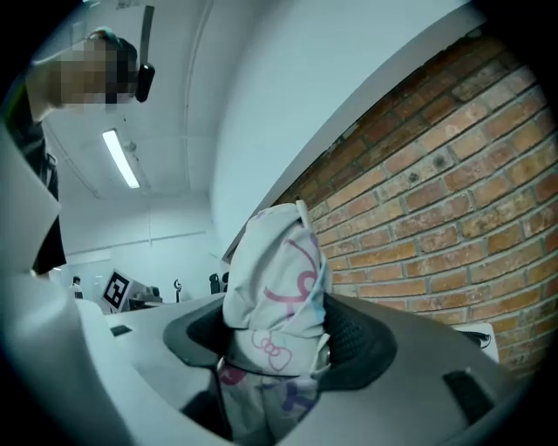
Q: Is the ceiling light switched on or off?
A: The ceiling light is switched on.
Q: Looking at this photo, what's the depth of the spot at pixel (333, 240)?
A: 495 mm
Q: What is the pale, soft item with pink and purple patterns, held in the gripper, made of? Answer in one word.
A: Fabric
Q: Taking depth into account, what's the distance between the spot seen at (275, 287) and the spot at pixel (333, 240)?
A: 474 mm
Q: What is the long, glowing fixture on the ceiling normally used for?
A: Lighting the room
